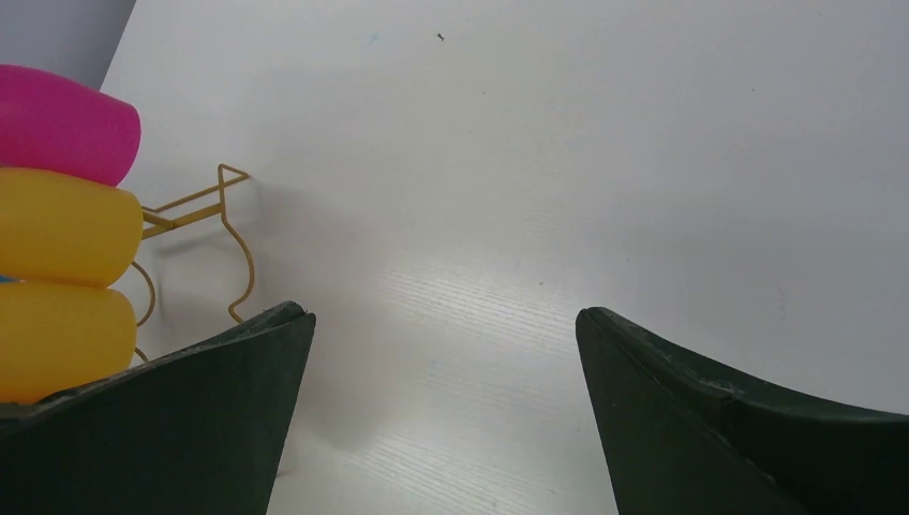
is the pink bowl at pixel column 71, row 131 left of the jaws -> Yep.
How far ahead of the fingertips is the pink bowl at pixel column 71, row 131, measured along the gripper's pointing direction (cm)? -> Looking down the gripper's axis, the fingertips are behind the pink bowl at pixel column 71, row 131 by 19.1 centimeters.
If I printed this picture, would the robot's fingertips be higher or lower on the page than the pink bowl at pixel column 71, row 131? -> In the picture, the robot's fingertips appear lower than the pink bowl at pixel column 71, row 131.
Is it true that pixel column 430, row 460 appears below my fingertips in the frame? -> Yep.
